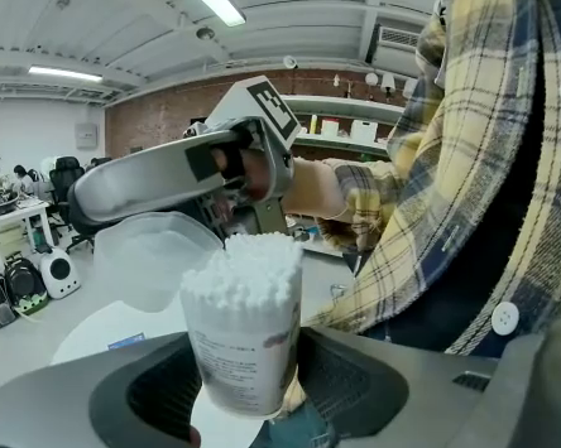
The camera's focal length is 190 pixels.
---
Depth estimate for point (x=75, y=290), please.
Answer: The distance between the camera and point (x=75, y=290) comes out to 1.00 m.
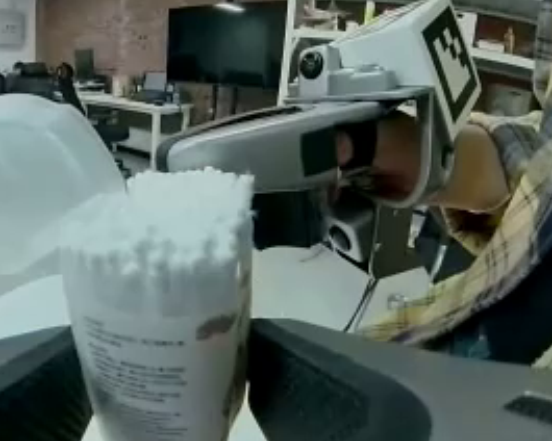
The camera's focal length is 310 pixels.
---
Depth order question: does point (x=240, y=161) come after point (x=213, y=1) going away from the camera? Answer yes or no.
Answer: no
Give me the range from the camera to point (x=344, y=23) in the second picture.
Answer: Relative to the camera, point (x=344, y=23) in the second picture sits at a depth of 2.08 m.
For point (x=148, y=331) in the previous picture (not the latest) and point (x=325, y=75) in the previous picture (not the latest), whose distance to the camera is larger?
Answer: Of the pair point (x=148, y=331) in the previous picture (not the latest) and point (x=325, y=75) in the previous picture (not the latest), the one farther out is point (x=325, y=75) in the previous picture (not the latest).
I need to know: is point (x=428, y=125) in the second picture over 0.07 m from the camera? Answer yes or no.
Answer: yes
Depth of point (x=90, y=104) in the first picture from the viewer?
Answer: Point (x=90, y=104) in the first picture appears at a camera distance of 2.89 m.
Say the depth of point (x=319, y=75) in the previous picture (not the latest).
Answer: Looking through the camera, point (x=319, y=75) in the previous picture (not the latest) is about 2.38 m away.
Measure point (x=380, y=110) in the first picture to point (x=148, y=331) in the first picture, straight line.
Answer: The distance separating point (x=380, y=110) in the first picture and point (x=148, y=331) in the first picture is roughly 2.48 m.
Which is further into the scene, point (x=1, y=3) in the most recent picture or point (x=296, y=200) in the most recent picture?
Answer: Of point (x=1, y=3) in the most recent picture and point (x=296, y=200) in the most recent picture, the more remote from the camera is point (x=1, y=3) in the most recent picture.
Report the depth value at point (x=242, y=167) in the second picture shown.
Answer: The estimated depth of point (x=242, y=167) in the second picture shown from the camera is 0.13 m.
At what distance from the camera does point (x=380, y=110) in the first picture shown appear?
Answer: Relative to the camera, point (x=380, y=110) in the first picture shown sits at a depth of 1.80 m.
